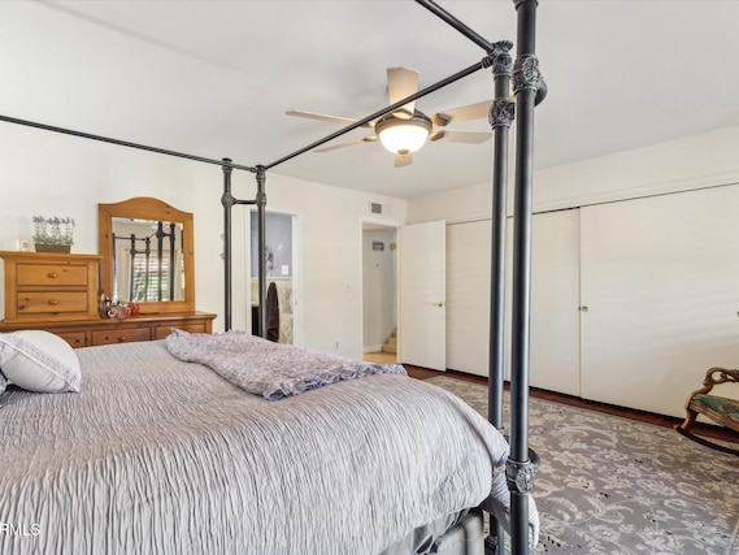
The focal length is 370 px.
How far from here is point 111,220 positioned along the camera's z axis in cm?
311

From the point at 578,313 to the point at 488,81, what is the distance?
9.04 ft

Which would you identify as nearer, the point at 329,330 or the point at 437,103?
the point at 437,103

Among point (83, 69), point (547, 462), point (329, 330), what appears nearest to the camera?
point (83, 69)

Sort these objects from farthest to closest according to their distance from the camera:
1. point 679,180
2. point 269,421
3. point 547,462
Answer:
point 679,180
point 547,462
point 269,421

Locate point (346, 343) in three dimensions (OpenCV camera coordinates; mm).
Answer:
(-313, 874, 4834)

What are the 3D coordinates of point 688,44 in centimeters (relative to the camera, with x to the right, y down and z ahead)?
(167, -122, 196)

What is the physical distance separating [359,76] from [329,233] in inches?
104

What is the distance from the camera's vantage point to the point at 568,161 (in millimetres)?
3893

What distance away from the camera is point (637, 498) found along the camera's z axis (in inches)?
83.0

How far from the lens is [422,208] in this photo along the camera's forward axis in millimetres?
5408

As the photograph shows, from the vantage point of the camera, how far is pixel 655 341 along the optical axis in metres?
3.44

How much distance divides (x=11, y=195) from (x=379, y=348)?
5308mm

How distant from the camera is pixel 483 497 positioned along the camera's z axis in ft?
3.70

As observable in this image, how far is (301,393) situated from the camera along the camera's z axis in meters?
1.09

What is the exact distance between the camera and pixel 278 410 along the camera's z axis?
0.97m

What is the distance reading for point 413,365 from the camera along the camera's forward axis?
17.7 ft

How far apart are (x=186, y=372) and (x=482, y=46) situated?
1.50 metres

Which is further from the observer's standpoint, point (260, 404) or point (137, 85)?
point (137, 85)

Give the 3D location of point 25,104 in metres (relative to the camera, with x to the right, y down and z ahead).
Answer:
(-2.30, -1.15, 2.40)

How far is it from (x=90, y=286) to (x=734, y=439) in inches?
202

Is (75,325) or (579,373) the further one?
(579,373)

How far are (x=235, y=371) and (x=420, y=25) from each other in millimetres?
1736
